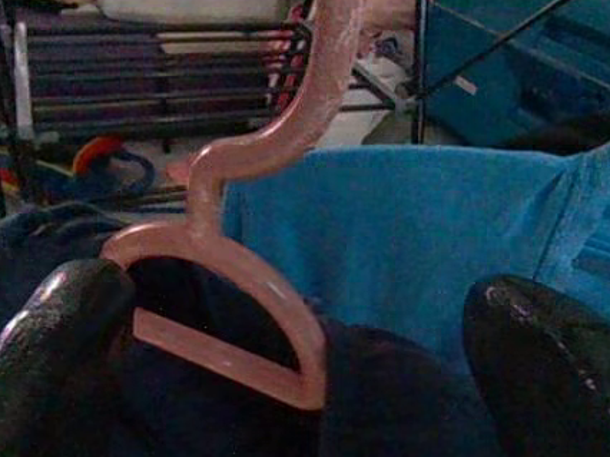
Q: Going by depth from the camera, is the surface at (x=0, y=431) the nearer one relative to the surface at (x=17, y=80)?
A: yes
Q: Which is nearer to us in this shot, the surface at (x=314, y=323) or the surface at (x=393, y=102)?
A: the surface at (x=314, y=323)
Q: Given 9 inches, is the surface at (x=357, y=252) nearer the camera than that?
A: no
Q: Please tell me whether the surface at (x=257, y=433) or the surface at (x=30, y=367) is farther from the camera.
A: the surface at (x=257, y=433)
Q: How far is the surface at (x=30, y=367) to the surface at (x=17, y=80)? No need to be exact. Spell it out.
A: thirty-one inches
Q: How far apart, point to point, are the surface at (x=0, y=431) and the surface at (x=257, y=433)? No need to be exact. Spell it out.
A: four inches
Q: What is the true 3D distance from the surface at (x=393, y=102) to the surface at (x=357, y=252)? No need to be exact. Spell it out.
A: twenty-four inches
